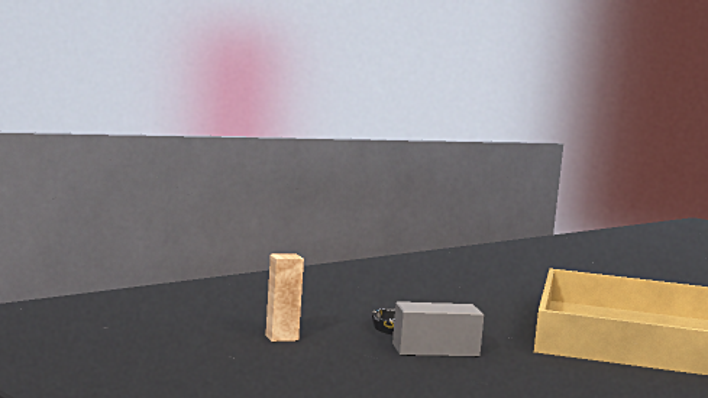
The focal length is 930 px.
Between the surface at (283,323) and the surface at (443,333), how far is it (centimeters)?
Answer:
12.2 cm
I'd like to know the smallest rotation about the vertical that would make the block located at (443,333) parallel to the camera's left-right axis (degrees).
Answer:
8 degrees
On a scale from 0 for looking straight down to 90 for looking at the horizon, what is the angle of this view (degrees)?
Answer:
83 degrees
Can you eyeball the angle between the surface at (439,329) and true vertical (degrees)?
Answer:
0 degrees
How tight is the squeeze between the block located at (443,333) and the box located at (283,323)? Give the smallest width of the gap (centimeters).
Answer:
7.3 cm
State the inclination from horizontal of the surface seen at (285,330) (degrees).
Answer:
90 degrees
